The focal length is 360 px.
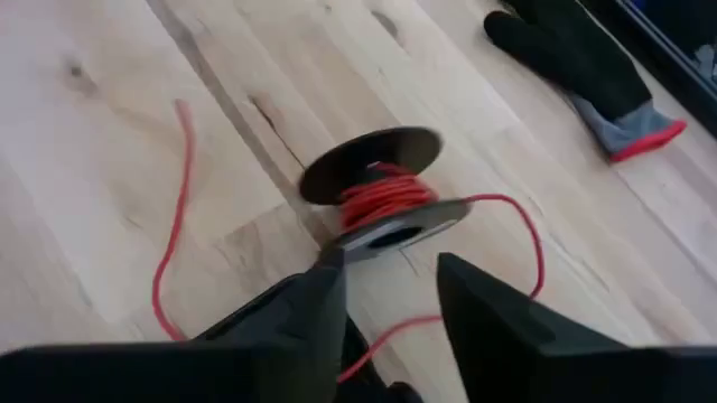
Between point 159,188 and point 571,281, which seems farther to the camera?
point 571,281

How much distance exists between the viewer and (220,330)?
135mm

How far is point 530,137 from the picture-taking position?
10.00 inches

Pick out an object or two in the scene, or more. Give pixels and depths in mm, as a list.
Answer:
- small spool (381, 193): 138 mm

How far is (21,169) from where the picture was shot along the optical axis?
0.155m

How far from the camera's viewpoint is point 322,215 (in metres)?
0.186

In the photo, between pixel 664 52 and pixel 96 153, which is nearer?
pixel 96 153

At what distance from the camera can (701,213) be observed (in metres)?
0.275

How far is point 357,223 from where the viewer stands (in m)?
0.136

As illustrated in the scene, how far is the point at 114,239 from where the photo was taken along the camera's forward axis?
15.5 cm

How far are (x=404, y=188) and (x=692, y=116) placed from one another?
0.348m

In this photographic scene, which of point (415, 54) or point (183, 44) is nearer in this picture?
point (183, 44)

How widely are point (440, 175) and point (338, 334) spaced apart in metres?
0.149

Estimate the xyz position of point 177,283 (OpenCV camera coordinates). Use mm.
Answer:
(-78, 35, 155)

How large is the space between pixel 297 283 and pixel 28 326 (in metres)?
0.127

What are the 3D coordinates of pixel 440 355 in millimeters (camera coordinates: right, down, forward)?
(39, 73, 175)

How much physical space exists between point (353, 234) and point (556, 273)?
0.147 m

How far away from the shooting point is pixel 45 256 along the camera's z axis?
0.477ft
